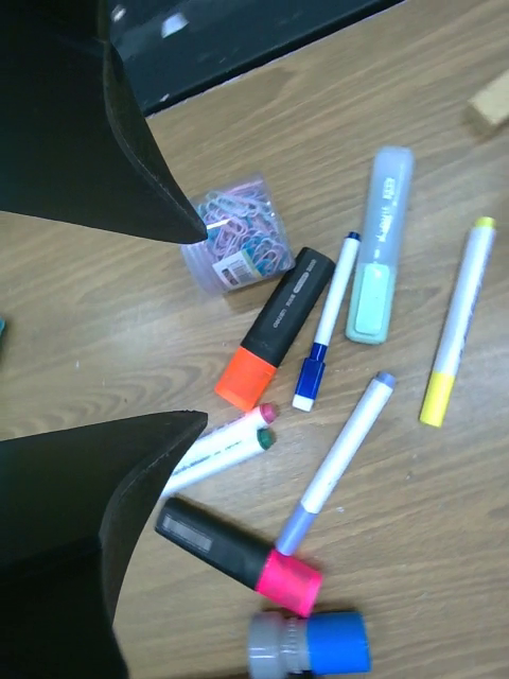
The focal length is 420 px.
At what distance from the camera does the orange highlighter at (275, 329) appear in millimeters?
It's 250 mm away.
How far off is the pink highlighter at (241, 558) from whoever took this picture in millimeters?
Maybe 244 mm.
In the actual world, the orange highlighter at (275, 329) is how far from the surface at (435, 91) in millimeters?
They're about 179 mm apart.
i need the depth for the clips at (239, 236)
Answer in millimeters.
The clips at (239, 236) sit about 227 mm away.
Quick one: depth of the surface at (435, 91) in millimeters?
About 256 mm.
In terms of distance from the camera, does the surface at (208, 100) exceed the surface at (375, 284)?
Yes.
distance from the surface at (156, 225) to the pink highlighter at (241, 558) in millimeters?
That's roughly 202 mm.
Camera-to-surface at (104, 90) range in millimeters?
63 mm from the camera.
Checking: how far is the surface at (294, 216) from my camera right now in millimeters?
269 mm from the camera.
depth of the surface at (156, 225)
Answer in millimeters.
I'd estimate 127 mm.
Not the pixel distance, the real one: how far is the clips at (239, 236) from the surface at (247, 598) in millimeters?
Best guess: 219 mm.
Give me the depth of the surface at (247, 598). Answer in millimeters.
About 256 mm from the camera.
